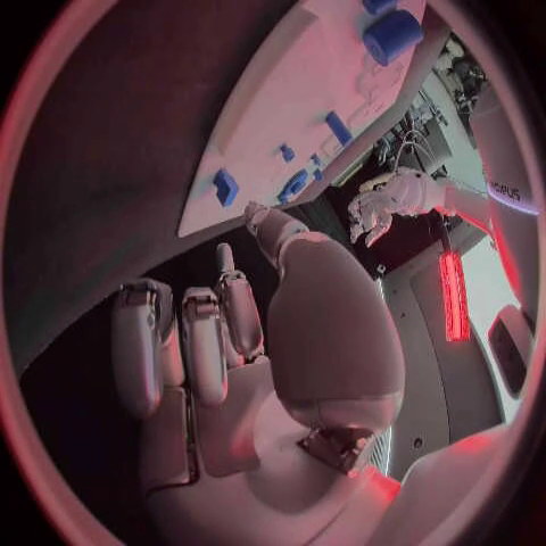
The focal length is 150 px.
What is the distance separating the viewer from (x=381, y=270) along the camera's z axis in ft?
8.26

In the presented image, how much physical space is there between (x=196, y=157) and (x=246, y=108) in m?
0.06

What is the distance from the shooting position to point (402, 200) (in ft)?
0.96

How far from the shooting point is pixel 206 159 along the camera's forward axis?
111mm

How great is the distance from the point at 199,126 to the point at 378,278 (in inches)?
128.45

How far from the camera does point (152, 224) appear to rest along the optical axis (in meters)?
0.13

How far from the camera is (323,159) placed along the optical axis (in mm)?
314

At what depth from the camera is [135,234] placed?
0.389 ft

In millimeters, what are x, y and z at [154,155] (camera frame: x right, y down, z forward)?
(-80, -66, 78)

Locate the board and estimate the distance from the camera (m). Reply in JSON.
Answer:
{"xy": [296, 102], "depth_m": 0.098}

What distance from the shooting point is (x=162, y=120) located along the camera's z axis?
0.208 feet

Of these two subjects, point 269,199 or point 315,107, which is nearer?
point 315,107

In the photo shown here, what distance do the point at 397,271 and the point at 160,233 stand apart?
3.21 meters

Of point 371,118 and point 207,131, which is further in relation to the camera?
point 371,118

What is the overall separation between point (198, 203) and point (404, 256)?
3294 mm

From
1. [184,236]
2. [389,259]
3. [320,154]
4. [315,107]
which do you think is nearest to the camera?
[315,107]

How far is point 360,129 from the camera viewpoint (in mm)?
253

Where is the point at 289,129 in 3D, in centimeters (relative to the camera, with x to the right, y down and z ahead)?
(2.1, -11.4, 12.7)
